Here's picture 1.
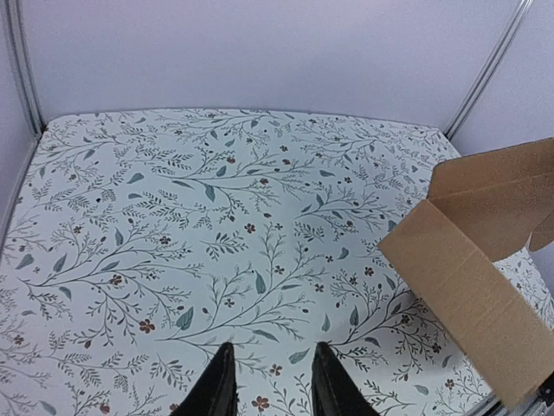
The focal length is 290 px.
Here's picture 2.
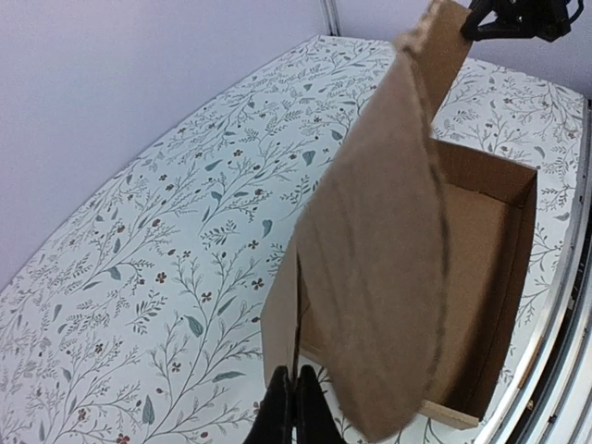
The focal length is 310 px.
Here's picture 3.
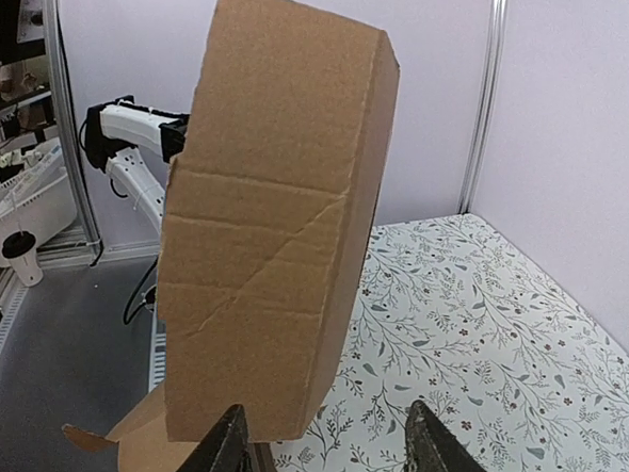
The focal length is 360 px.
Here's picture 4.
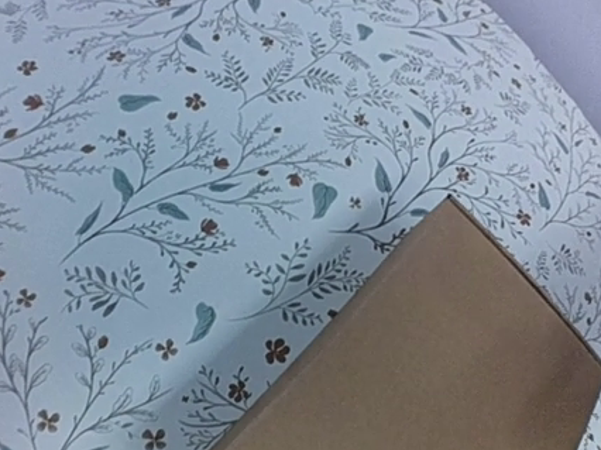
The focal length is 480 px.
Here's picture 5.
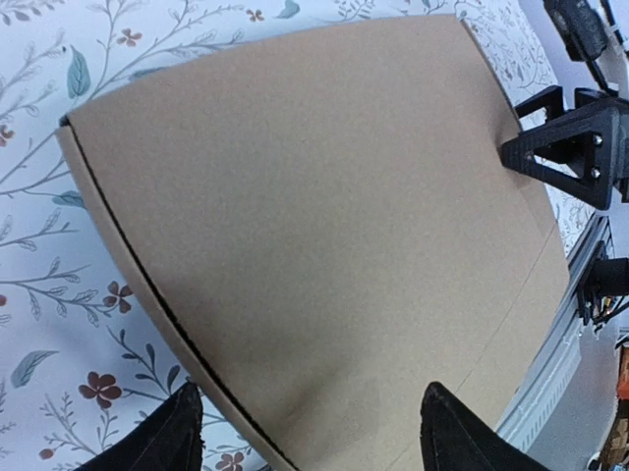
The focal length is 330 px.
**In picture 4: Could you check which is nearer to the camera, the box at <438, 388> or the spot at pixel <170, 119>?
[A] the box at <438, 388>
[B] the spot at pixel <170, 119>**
A

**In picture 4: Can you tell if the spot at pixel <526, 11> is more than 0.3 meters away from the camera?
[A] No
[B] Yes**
B

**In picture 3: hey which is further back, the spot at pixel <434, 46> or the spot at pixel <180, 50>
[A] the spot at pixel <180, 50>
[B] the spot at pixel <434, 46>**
B

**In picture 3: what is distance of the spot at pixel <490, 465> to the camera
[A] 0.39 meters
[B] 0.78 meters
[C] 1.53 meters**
A

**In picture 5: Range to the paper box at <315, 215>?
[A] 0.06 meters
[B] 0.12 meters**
B

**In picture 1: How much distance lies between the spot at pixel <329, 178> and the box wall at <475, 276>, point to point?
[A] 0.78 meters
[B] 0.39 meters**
B

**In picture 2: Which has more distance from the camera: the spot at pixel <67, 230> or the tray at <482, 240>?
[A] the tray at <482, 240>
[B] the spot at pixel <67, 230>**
B

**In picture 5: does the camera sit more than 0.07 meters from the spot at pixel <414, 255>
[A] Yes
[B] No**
A

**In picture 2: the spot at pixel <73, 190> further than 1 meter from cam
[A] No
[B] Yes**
A

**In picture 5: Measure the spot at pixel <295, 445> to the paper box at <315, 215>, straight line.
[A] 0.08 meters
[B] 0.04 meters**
A

